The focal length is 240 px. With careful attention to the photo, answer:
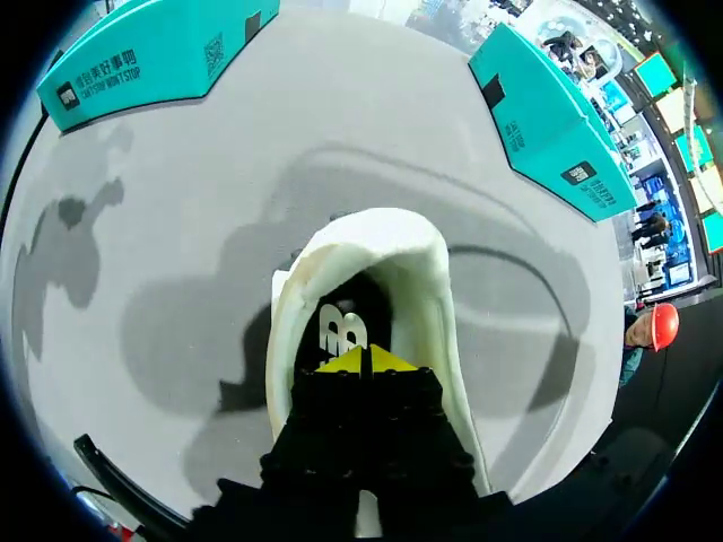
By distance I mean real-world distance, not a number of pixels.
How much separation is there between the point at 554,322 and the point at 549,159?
0.725 feet

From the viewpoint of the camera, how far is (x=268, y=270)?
161 mm

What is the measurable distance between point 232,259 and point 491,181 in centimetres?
28.6

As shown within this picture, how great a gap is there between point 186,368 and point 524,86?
0.500 metres

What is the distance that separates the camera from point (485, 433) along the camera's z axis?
0.179m

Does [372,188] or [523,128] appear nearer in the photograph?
[372,188]

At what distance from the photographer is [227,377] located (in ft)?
0.442

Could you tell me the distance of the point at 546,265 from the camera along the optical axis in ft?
0.839

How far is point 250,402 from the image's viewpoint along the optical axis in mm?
135

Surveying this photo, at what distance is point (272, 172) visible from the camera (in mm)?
178

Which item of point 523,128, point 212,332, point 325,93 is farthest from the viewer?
point 523,128

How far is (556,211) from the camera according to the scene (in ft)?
0.976

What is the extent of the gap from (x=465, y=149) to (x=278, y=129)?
0.700ft

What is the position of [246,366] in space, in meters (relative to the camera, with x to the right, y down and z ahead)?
(-0.084, 0.075, 0.142)

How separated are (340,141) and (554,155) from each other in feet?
0.907

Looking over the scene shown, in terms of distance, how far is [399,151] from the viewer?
21.9 centimetres

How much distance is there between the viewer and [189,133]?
6.31 inches

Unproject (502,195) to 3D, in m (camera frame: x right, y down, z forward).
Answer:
(0.166, -0.079, 0.253)

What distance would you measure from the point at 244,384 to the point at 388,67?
0.396 m

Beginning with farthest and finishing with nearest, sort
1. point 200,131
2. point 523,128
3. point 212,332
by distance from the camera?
point 523,128 → point 200,131 → point 212,332

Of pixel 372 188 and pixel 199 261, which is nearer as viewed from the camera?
pixel 199 261

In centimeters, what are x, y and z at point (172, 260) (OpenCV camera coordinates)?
(-14.9, 0.0, 13.9)

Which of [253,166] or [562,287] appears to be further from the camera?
[562,287]
